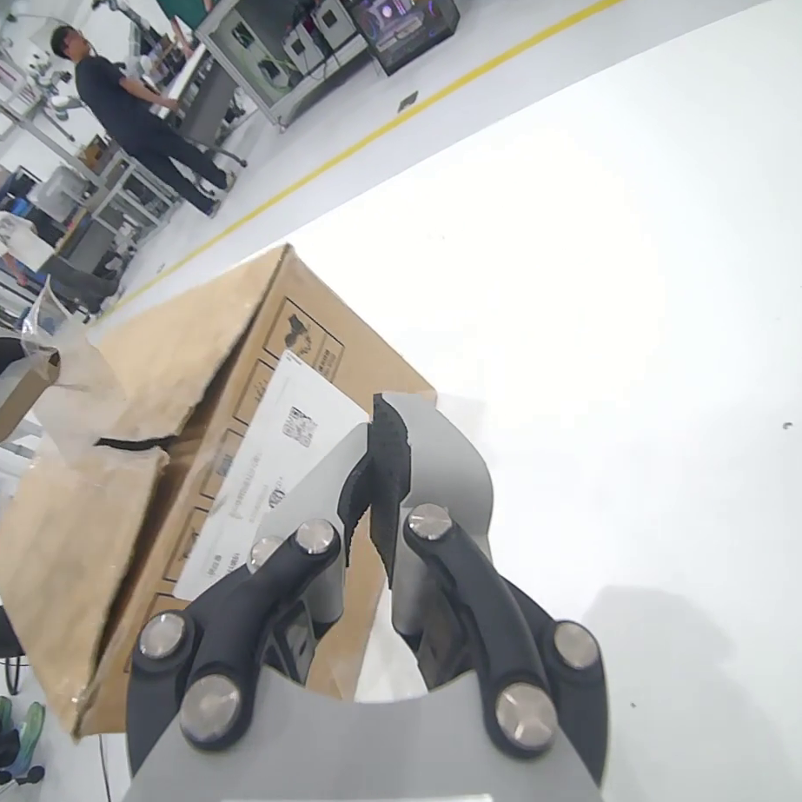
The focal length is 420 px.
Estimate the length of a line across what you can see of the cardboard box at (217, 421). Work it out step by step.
Physical size: about 25.7 cm
Opposite edges: (18, 633), (336, 296)
Size in pixels = sqrt((336 - 18)^2 + (633 - 296)^2) = 463 px
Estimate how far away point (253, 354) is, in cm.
20.3
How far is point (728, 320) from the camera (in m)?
0.219
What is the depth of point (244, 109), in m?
4.552
